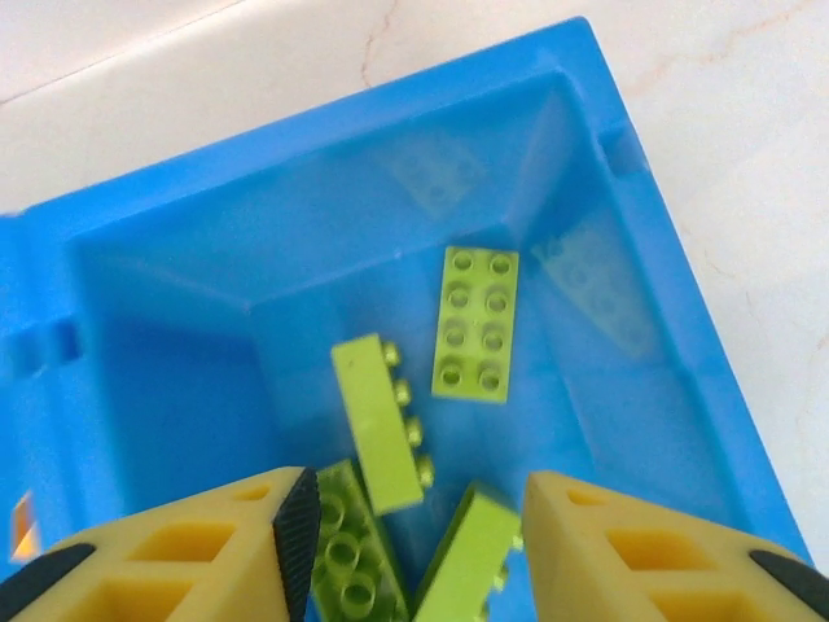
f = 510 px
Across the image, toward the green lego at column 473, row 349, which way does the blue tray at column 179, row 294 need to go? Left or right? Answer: right
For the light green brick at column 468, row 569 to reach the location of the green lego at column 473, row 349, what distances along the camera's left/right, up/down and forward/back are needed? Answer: right by 0.006 metres, up by 0.077 metres and forward by 0.033 metres
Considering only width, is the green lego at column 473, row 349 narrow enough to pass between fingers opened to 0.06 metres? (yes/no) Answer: yes
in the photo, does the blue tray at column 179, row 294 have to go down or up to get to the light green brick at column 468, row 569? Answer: down
